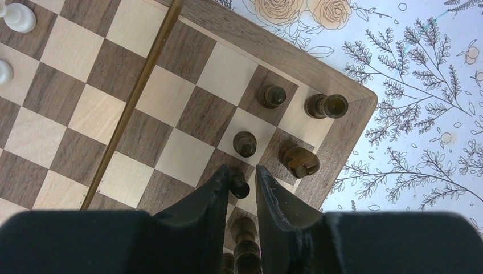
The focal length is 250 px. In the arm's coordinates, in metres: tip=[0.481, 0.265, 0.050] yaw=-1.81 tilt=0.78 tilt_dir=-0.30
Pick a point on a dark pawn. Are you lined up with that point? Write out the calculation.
Dark pawn: at (244, 140)
Spot straight below the gripper: (241, 164)
Offset right in the picture ≈ 0.002 m
Offset up in the picture ≈ 0.018 m
Picture right, in the arm's axes = (cos(yaw), sin(yaw)) = (cos(-1.81), sin(-1.81)) = (-0.237, -0.972)
Picture up, in the arm's axes = (-sin(yaw), cos(yaw)) = (0.972, -0.237)
Move = offset right * picture right + offset up * picture up = 0.002 * (-0.237, -0.972) + 0.018 * (0.972, -0.237) = (0.017, -0.006) m
New position = tip + move = (0.481, 0.265) + (0.017, -0.006) = (0.498, 0.259) m
Length of the move = sqrt(0.017^2 + (-0.006)^2) = 0.018 m
Lined up (within 0.02 m)? 0.018 < 0.02, so yes
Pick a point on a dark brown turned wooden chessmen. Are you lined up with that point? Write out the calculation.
Dark brown turned wooden chessmen: at (324, 105)
Spot straight below the gripper: (241, 164)
Offset right in the picture ≈ 0.045 m
Offset up in the picture ≈ 0.038 m
Picture right, in the arm's axes = (cos(yaw), sin(yaw)) = (cos(-1.81), sin(-1.81)) = (-0.237, -0.972)
Picture up, in the arm's axes = (-sin(yaw), cos(yaw)) = (0.972, -0.237)
Move = offset right * picture right + offset up * picture up = 0.045 * (-0.237, -0.972) + 0.038 * (0.972, -0.237) = (0.026, -0.053) m
New position = tip + move = (0.481, 0.265) + (0.026, -0.053) = (0.507, 0.212) m
Length of the move = sqrt(0.026^2 + (-0.053)^2) = 0.059 m
Lined up (within 0.02 m)? 0.059 >= 0.02, so no
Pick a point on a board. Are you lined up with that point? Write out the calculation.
Board: at (76, 60)
Spot straight below the gripper: (241, 164)
Offset right in the picture ≈ -0.102 m
Offset up in the picture ≈ 0.068 m
Picture right, in the arm's axes = (cos(yaw), sin(yaw)) = (cos(-1.81), sin(-1.81)) = (-0.237, -0.972)
Picture up, in the arm's axes = (-sin(yaw), cos(yaw)) = (0.972, -0.237)
Move = offset right * picture right + offset up * picture up = -0.102 * (-0.237, -0.972) + 0.068 * (0.972, -0.237) = (0.090, 0.083) m
New position = tip + move = (0.481, 0.265) + (0.090, 0.083) = (0.571, 0.348) m
Length of the move = sqrt(0.090^2 + 0.083^2) = 0.122 m
Lined up (within 0.02 m)? 0.122 >= 0.02, so no
